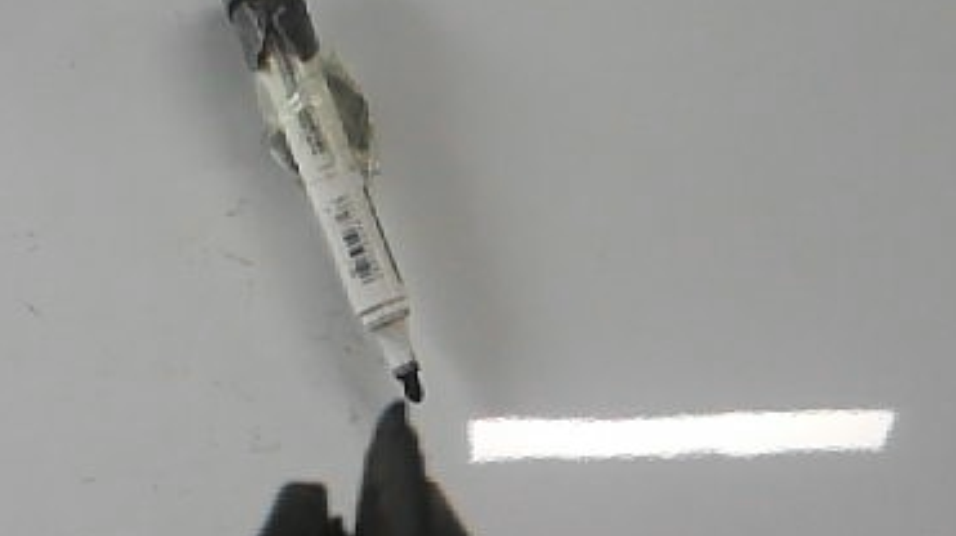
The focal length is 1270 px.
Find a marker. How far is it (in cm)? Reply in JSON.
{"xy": [315, 109], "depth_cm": 33.1}
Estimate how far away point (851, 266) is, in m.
0.345
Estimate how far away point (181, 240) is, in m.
0.352
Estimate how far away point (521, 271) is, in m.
0.347
